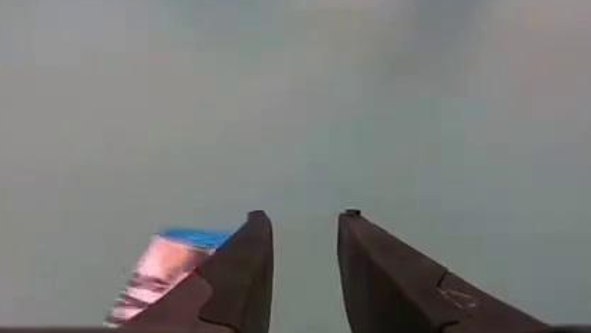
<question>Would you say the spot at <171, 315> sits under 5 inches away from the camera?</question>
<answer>Yes</answer>
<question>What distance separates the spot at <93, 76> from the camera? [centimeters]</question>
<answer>Around 25.9 centimeters</answer>
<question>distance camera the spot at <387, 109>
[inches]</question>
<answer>Around 8.8 inches</answer>
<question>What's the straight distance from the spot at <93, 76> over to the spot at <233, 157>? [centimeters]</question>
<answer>Around 11.8 centimeters</answer>
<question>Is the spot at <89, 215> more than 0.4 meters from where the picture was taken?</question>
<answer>No</answer>
